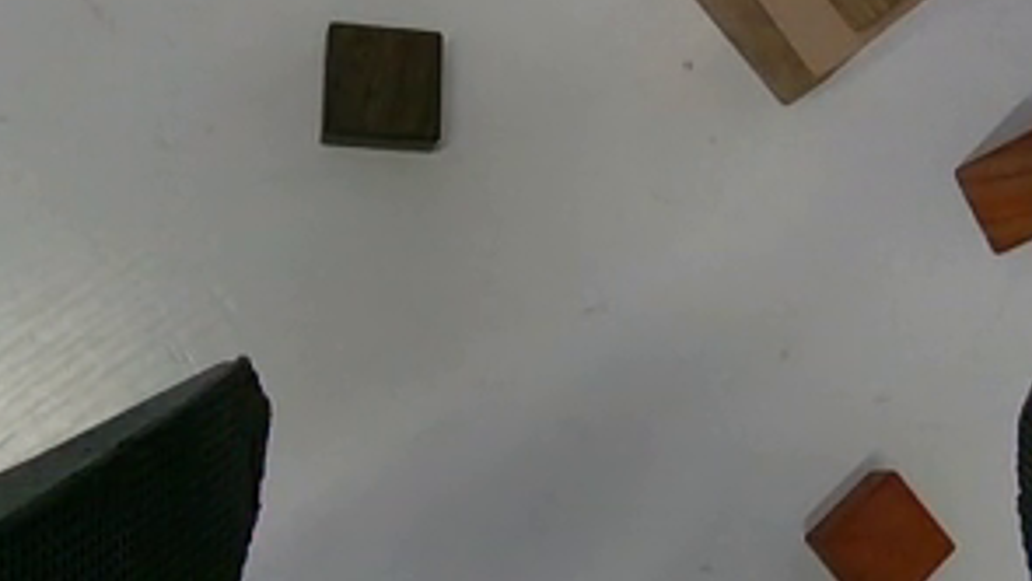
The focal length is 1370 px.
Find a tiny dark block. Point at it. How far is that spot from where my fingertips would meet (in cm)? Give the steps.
Where the fingertips would meet: at (633, 396), depth ≈ 14.9 cm
Tiny dark block: at (386, 75), depth ≈ 35.7 cm
Ahead = object depth - fingertip depth = 35.7 - 14.9 = 20.8 cm
Right of the fingertips ≈ -7.3 cm
Down from the fingertips ≈ -5.9 cm
Total distance = √(ahead² + right² + down²) = √(20.8² + (-7.3)² + (-5.9)²) = 22.8 cm
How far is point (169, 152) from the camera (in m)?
0.350
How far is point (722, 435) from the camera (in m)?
0.385
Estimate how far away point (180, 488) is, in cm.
12.6
